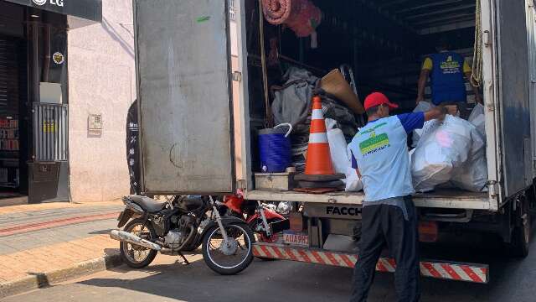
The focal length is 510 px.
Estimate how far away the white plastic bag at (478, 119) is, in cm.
491.8
